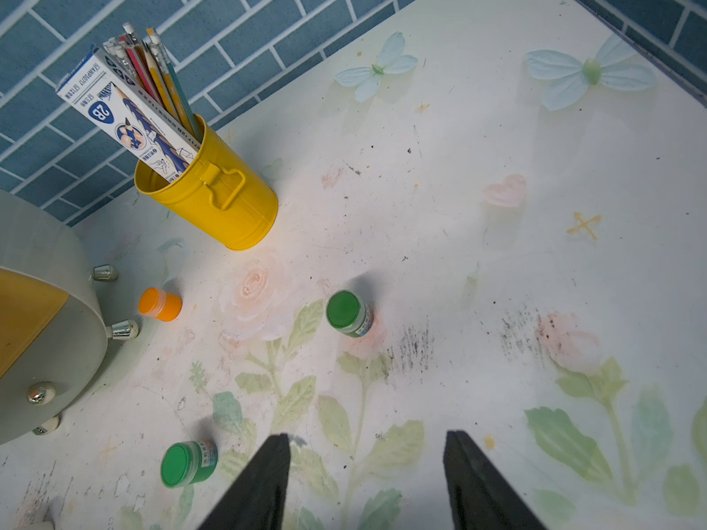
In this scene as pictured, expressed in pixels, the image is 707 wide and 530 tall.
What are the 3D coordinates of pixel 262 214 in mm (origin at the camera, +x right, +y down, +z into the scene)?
(-111, -56, 366)

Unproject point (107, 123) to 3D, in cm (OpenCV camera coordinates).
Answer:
(-21.7, -11.6, 26.9)

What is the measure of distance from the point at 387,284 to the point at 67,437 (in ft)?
1.495

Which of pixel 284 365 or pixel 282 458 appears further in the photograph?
pixel 284 365

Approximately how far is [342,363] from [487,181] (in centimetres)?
21.4

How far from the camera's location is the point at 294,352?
0.982 feet

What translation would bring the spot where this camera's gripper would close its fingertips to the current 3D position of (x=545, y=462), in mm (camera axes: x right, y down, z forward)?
(126, 69, 99)

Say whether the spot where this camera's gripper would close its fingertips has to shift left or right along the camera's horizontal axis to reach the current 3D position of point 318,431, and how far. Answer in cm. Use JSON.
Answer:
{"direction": "left", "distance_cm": 3.3}

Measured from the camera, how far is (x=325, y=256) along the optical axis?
33.0 centimetres

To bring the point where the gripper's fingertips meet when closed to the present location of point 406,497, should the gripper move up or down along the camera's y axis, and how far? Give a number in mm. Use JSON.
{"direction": "down", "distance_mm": 108}

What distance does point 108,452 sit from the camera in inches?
13.63

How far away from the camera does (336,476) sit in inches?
9.44

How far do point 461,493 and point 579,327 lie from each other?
19.5 cm

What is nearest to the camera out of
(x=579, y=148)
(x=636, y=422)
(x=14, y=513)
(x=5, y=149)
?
(x=636, y=422)

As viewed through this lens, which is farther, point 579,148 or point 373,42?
point 373,42

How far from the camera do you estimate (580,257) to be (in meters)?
0.232

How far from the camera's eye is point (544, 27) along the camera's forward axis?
337 mm

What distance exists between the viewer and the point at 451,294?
260 millimetres

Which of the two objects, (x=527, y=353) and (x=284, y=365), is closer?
(x=527, y=353)

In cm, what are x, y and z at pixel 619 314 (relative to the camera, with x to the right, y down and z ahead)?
(19.0, 3.3, 20.9)

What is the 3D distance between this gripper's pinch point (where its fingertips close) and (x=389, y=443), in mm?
164

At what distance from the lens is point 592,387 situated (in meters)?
0.198

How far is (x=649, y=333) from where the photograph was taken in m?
0.198

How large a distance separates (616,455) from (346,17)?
1.808 feet

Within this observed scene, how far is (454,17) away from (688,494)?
497 millimetres

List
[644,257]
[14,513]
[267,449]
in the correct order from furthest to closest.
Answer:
1. [14,513]
2. [644,257]
3. [267,449]

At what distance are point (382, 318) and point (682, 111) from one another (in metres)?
0.298
